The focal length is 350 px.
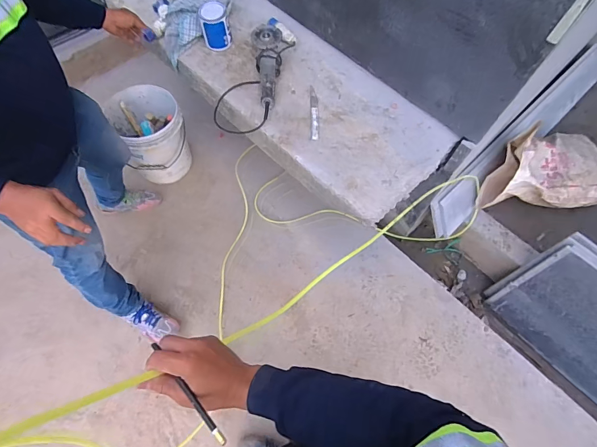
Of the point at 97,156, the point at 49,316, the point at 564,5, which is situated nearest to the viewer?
the point at 564,5

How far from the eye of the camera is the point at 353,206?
41.59 inches

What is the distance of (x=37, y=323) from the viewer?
4.645 feet

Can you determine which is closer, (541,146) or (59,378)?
(59,378)

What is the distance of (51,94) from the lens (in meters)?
0.768

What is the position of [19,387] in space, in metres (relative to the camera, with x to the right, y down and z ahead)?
(-1.020, 0.600, 1.274)

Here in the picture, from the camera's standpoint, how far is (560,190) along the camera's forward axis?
4.935 ft

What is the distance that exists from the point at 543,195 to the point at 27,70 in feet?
6.034

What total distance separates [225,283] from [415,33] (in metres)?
1.148

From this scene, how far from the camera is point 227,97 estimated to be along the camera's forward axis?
4.111 ft

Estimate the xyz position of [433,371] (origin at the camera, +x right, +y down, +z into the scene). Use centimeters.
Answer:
(52.5, 57.9, 136.2)

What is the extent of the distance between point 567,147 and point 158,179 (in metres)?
1.948

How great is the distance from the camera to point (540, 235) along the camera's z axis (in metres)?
1.657

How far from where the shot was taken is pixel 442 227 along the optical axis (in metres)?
1.518

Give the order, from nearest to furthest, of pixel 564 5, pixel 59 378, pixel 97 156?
pixel 564 5
pixel 97 156
pixel 59 378

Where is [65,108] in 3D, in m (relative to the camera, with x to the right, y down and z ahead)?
(-0.551, -0.274, 0.826)

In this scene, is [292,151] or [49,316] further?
[49,316]

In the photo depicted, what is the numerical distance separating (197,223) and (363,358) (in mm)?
921

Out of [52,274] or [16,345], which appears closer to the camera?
[16,345]

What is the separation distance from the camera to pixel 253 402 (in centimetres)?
40.7

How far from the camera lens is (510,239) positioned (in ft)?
5.138

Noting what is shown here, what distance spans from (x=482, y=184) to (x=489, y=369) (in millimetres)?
765

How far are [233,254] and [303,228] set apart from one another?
34.1 centimetres
